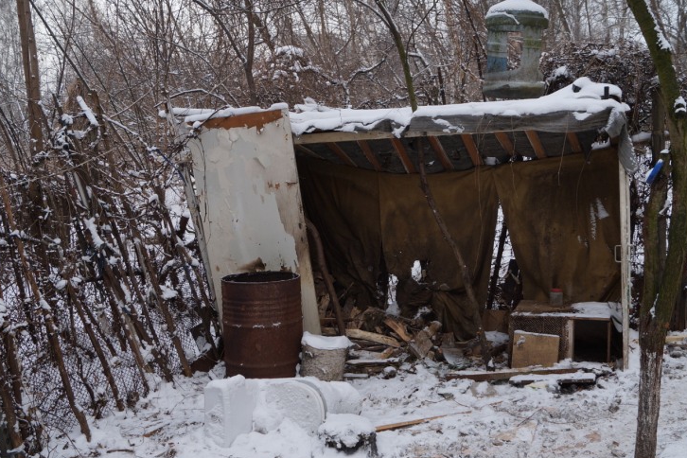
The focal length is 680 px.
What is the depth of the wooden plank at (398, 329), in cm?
794.1
